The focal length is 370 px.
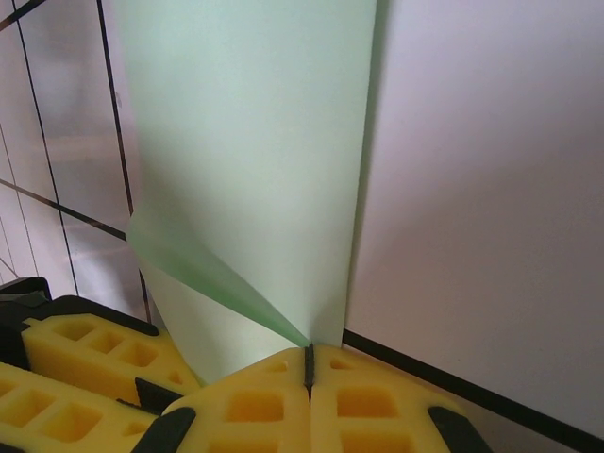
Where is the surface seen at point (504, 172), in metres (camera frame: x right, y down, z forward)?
(0.031, -0.009, 0.057)

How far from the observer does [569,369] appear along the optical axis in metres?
0.06

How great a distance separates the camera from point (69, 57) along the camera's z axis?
0.511ft

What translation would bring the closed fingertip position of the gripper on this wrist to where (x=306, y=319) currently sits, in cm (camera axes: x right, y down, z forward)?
(-0.1, -1.2, 0.2)

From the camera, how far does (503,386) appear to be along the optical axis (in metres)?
0.07

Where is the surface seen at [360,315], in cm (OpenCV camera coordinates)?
(1.3, 1.9, 8.3)

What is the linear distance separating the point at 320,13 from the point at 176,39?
0.168ft

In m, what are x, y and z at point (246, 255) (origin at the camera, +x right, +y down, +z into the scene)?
(-0.015, 0.007, 0.105)

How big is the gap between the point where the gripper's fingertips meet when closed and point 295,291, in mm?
19

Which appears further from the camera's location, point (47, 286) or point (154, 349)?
point (47, 286)

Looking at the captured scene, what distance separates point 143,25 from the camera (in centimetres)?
11.3

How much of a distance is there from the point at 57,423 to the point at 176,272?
0.06 m

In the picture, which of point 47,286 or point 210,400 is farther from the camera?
point 47,286

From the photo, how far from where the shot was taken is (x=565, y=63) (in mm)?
49

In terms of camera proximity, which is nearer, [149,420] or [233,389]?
[233,389]

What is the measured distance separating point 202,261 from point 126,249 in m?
0.06

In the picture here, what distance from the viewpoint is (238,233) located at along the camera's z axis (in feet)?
0.35

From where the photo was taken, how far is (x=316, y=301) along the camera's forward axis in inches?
3.58

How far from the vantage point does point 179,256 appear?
130 mm

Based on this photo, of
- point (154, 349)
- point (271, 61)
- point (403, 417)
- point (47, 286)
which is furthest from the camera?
point (47, 286)

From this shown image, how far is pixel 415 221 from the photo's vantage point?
0.07 meters

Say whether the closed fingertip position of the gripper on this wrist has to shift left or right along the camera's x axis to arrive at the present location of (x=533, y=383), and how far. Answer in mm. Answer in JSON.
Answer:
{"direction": "right", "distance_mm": 36}

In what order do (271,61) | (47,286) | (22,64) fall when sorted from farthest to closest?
(22,64) → (47,286) → (271,61)

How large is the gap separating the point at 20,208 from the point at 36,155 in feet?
0.29

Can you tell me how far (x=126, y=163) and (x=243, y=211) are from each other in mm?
70

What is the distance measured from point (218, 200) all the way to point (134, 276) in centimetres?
8.1

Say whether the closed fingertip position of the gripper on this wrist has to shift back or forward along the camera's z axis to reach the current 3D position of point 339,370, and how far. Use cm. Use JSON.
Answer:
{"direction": "back", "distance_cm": 1.7}
